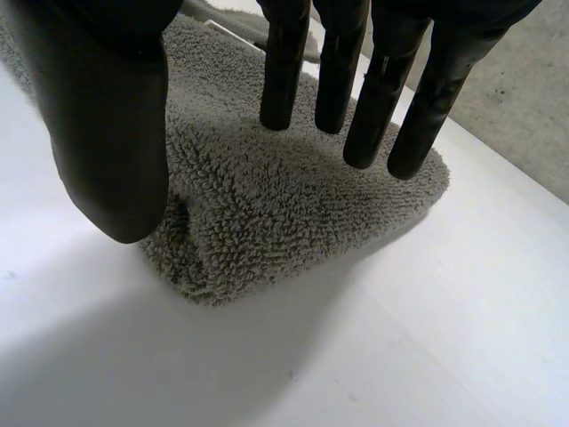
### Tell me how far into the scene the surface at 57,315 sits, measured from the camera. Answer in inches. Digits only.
4.3

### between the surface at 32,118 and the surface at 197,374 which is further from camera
surface at 32,118

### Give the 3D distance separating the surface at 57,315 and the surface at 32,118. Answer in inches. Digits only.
4.1

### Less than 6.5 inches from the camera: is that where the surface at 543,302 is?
No.

